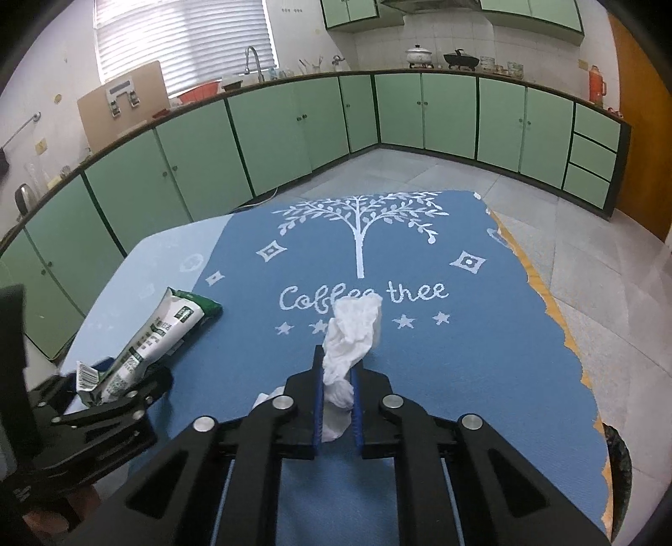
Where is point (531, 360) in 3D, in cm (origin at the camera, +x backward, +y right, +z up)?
(-13.2, 13.2, -5.0)

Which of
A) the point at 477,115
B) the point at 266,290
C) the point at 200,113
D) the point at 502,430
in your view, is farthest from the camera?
the point at 477,115

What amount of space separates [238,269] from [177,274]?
0.296 feet

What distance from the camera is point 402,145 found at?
6.646 ft

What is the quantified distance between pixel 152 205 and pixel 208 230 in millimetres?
1158

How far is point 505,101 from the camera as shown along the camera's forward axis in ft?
3.719

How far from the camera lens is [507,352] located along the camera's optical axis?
141 millimetres

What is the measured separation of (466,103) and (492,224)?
1881mm

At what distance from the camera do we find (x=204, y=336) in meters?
0.190

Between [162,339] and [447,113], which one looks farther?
[447,113]

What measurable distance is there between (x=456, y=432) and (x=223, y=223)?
0.344m

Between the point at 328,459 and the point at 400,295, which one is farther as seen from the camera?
the point at 400,295

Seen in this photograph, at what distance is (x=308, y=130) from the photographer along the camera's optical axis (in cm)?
156.6

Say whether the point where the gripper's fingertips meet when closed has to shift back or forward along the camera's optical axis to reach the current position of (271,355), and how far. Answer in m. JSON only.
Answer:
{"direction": "forward", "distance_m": 0.041}

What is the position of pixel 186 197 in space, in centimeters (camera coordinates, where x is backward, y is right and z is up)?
(-120.4, -83.6, 49.6)

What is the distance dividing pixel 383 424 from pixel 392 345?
0.096 m

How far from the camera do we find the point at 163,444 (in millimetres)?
124

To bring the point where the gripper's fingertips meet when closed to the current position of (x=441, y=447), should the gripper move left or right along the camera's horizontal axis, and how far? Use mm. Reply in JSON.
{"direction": "right", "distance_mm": 30}

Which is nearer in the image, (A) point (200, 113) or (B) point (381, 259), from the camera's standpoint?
(B) point (381, 259)

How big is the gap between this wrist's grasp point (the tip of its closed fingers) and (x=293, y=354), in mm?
50

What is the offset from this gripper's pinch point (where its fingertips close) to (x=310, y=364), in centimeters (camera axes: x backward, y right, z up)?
(-3.2, -1.8, -1.4)

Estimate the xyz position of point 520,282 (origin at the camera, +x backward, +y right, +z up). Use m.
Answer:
(-0.180, 0.158, 0.003)

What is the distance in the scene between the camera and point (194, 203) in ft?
4.140

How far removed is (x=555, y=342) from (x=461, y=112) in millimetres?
2034

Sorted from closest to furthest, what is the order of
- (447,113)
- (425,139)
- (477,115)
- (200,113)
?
(200,113) → (477,115) → (447,113) → (425,139)

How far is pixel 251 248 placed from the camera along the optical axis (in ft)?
0.874

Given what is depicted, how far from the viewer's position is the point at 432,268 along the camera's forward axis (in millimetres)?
206
